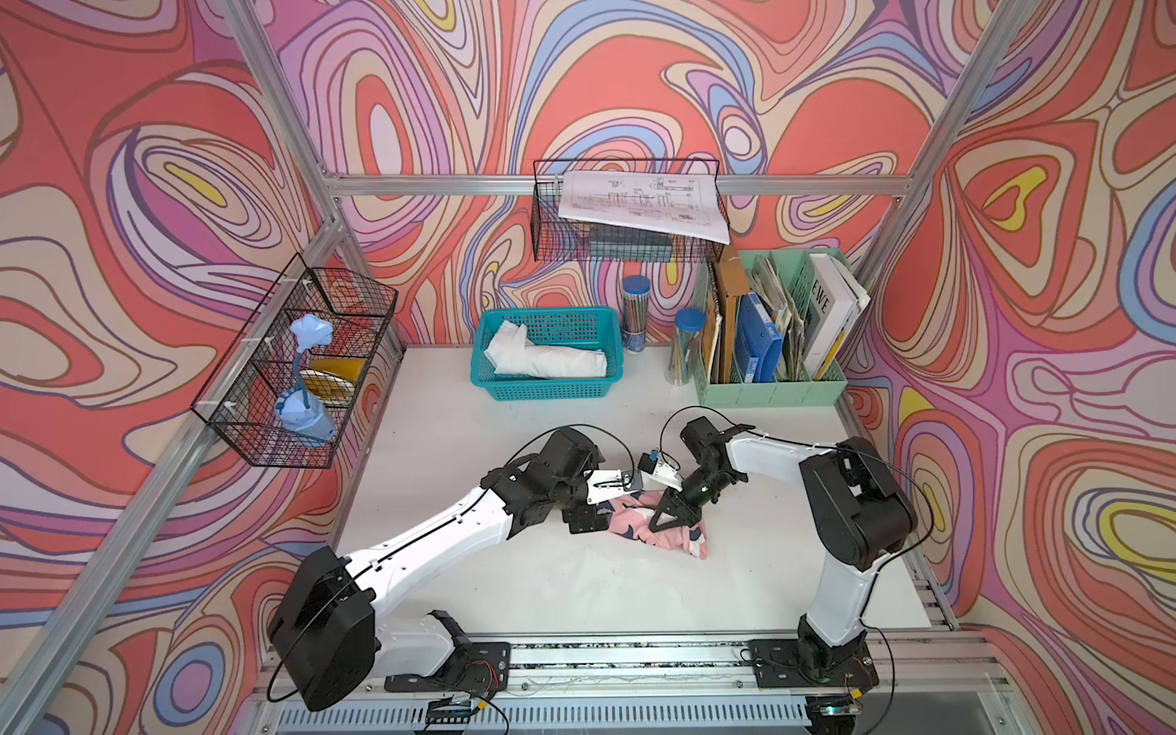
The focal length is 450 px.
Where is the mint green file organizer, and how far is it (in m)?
(832, 385), 1.034 m
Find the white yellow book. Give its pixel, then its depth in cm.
(838, 303), 93.9 cm
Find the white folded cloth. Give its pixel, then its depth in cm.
(511, 351), 111.9 cm
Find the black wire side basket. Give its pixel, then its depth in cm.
(310, 344), 58.5 cm
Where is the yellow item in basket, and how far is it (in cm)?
(334, 378), 71.6 cm
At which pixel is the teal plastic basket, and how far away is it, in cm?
(599, 327), 118.8 cm
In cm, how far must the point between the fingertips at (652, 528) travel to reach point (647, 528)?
1.5
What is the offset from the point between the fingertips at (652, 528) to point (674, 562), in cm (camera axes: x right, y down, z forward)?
3.8, 5.8, -2.1
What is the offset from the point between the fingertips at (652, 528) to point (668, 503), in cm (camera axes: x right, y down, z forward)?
2.4, -5.9, -4.2
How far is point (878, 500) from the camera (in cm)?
52.5
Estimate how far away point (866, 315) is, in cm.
109.3
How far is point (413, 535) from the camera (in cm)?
48.0
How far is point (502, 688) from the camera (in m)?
0.72
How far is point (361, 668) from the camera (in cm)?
43.2
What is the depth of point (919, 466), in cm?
91.8
